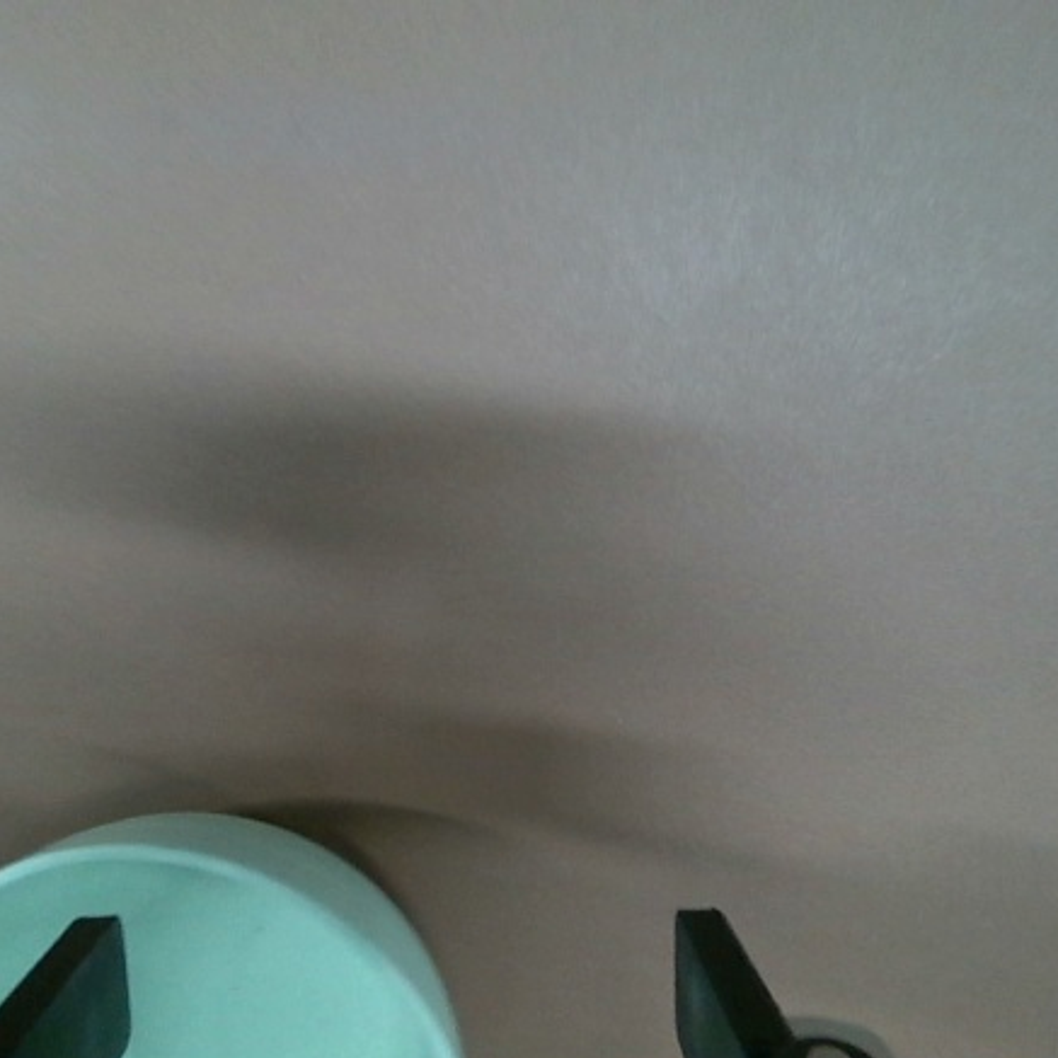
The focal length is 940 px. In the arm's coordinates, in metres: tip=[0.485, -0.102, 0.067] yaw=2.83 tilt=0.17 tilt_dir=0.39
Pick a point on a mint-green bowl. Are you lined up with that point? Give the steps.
Mint-green bowl: at (296, 1039)
Where the gripper would land: (455, 762)
Offset right in the image ~ -0.043 m
Offset up in the image ~ -0.078 m
Image right, in the arm's axes = (cos(yaw), sin(yaw)) = (cos(2.83), sin(2.83)) = (-0.952, 0.307)
Image up, in the arm's axes = (-sin(yaw), cos(yaw)) = (-0.307, -0.952)
Move = offset right * image right + offset up * image up = -0.043 * (-0.952, 0.307) + (-0.078) * (-0.307, -0.952) = (0.065, 0.061) m
New position = tip + move = (0.485, -0.102) + (0.065, 0.061) = (0.550, -0.041) m
Length of the move = sqrt(0.065**2 + 0.061**2) = 0.089 m
Lined up (within 0.02 m)? 0.089 >= 0.02, so no
